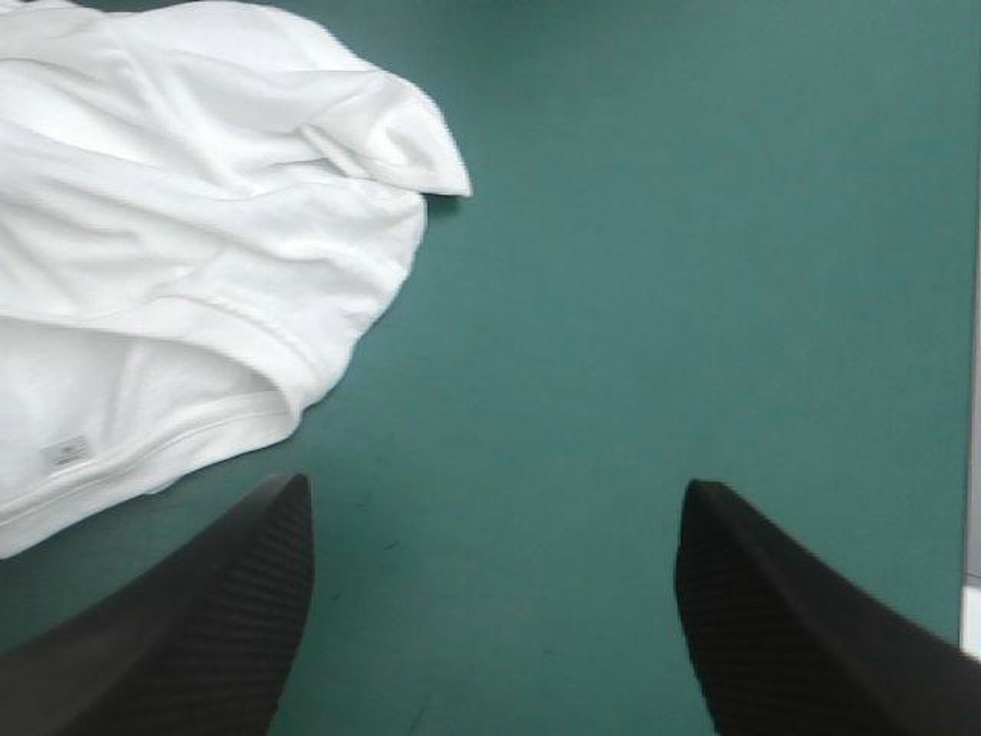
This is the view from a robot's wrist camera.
Q1. sideways move needed to align with the T-shirt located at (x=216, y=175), in cm? Tell me briefly.
A1. 13.1 centimetres to the left.

Q2. How far away along the pointing direction is the T-shirt from the gripper fingertips, in cm? Tell me briefly.
A2. Still 26.1 centimetres.

